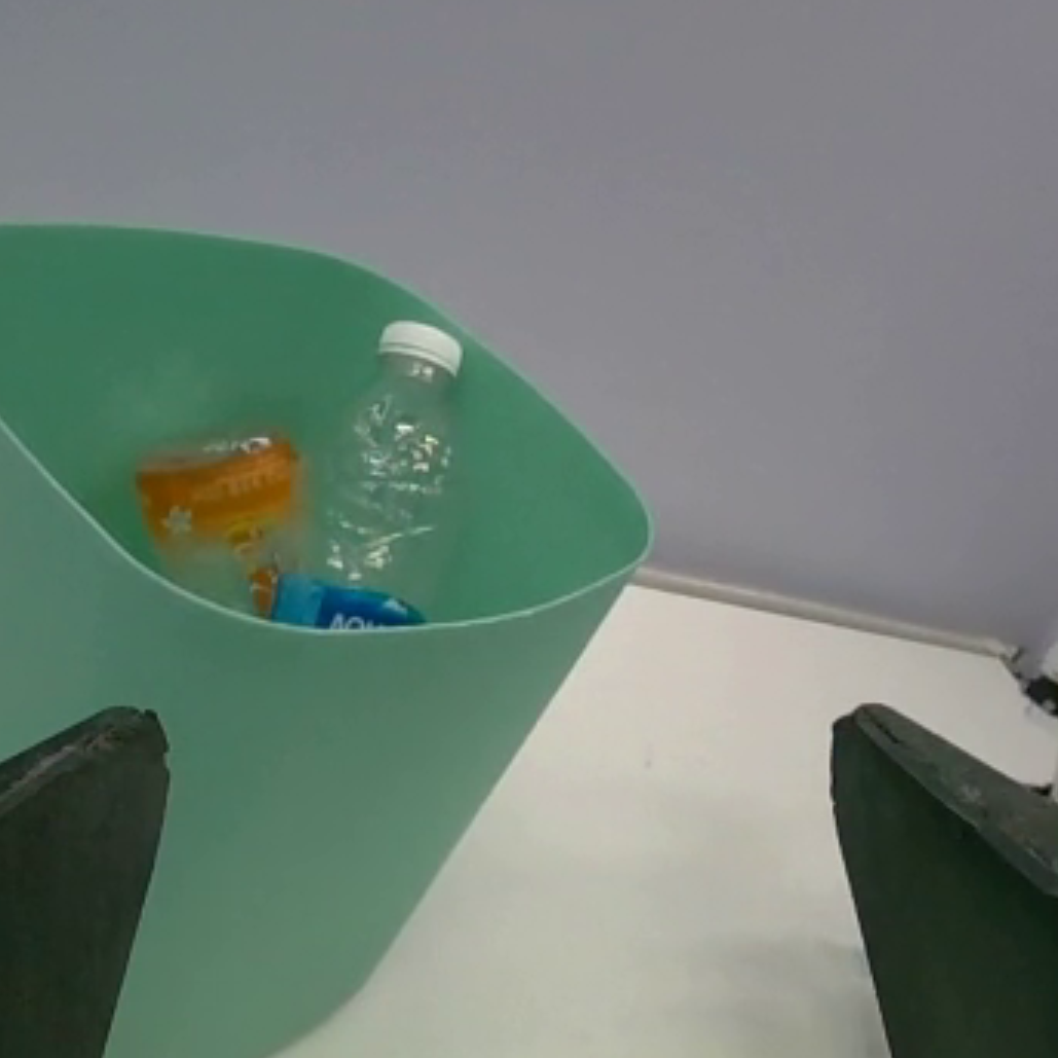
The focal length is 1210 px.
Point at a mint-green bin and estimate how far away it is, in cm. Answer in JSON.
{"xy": [340, 757], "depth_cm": 33.2}
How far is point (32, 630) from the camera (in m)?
0.316
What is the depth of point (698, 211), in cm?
76.7
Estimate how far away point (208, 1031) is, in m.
0.420
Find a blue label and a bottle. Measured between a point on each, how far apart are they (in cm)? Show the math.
Blue label: at (334, 603), depth ~ 43.0 cm
Bottle: at (384, 510), depth ~ 45.4 cm
Difference across the image ~ 3.7 cm
Depth difference = 45.4 - 43.0 = 2.4 cm
Total distance = sqrt(difference across the image**2 + depth difference**2) = sqrt(3.7**2 + 2.4**2) = 4.4 cm
